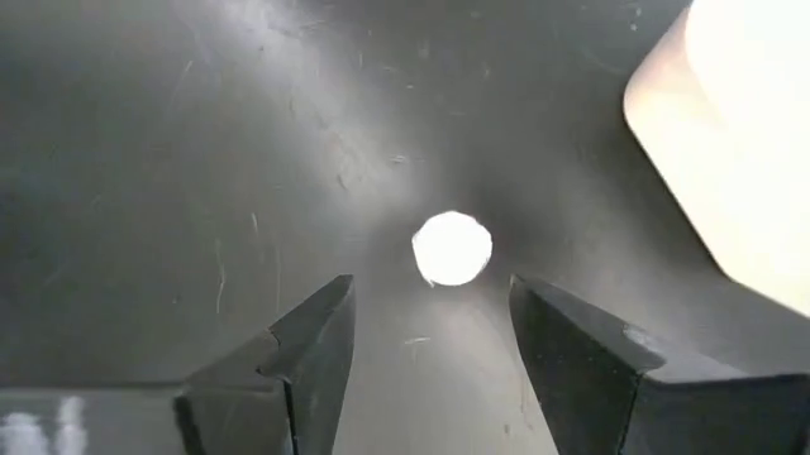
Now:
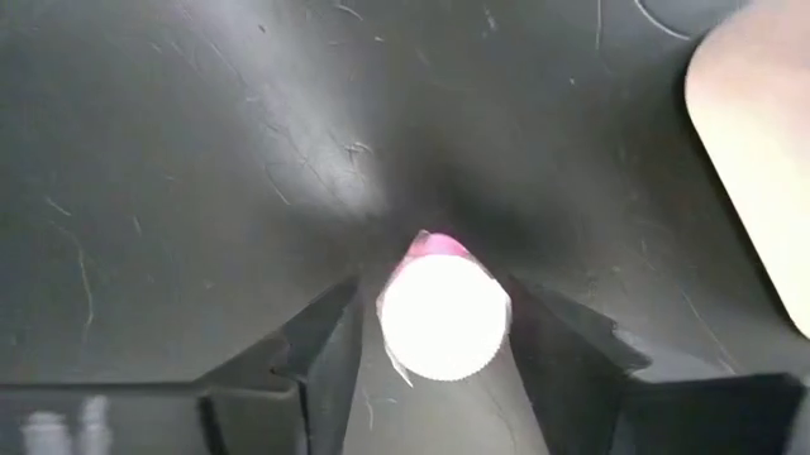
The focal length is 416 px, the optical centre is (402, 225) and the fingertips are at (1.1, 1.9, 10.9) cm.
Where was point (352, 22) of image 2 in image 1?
[391, 74]
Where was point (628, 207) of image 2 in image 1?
[593, 193]
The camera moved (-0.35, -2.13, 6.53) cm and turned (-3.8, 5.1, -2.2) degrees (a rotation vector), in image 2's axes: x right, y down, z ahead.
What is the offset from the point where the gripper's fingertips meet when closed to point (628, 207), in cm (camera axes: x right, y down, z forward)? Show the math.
In image 1: (593, 193)
Lens distortion: small
Corrected for the turn = (593, 193) rotated by (3.8, -5.1, 2.2) degrees = (552, 173)
Parallax in x = 552 − 628 = -76 px
Pixels from centre = 552 − 402 = 150 px
Depth = (focal length × move right − pixels from centre × move ahead) ÷ parallax = (416 × (-0.35) − 150 × 6.53) ÷ (-76) = (-145.6 − 979.5) ÷ (-76) = -1125.1 ÷ (-76) = 14.8 cm
Right of the camera = (x − centre x) × depth ÷ focal length = (628 − 402) × 14.8 ÷ 416 = 8.0 cm
Down from the camera = (y − centre y) × depth ÷ focal length = (207 − 225) × 14.8 ÷ 416 = -0.6 cm
From the fingertips = (right, down, depth) − fingertips = (8.0, -0.6, 14.8) − (1.1, 1.9, 10.9) = (6.9, -2.5, 3.9) cm
Is that point where the fingertips would close? no
